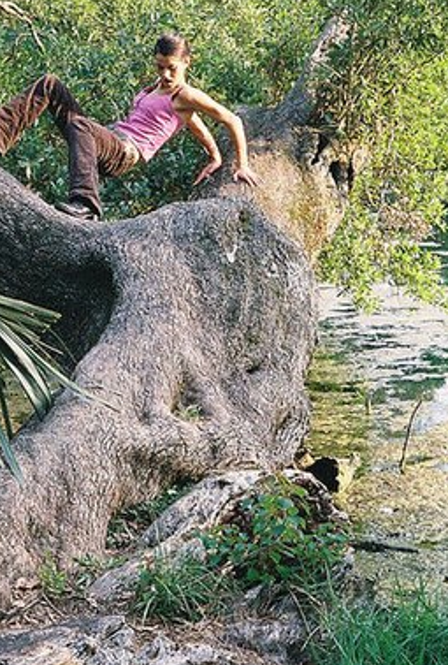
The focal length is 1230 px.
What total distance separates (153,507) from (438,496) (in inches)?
120

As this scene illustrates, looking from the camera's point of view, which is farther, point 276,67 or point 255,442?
point 276,67

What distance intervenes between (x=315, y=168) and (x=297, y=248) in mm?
1799

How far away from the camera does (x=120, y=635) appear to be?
138 inches

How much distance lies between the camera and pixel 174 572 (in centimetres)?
414

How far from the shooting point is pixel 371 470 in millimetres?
8381

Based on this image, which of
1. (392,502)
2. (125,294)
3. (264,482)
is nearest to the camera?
(264,482)

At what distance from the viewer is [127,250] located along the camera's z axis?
630cm

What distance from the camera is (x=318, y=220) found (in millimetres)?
8380

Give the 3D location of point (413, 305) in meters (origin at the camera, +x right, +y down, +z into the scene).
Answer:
(2.15, -0.31, 14.06)

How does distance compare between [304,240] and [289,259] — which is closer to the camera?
[289,259]

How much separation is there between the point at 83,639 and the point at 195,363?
2.71 m

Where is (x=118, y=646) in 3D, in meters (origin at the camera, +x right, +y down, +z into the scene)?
(-0.30, 0.88, 3.45)

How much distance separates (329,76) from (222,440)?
381cm

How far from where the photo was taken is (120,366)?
5.51 m

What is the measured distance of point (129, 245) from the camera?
250 inches

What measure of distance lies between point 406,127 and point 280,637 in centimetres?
614

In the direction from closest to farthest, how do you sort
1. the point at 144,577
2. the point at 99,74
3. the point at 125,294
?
the point at 144,577 → the point at 125,294 → the point at 99,74

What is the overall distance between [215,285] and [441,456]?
2.93 metres

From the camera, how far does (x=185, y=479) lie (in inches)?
212

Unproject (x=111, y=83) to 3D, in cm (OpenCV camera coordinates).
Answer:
(-84, -185, 916)

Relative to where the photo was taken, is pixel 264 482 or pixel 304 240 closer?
pixel 264 482

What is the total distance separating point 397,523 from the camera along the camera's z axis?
7320mm
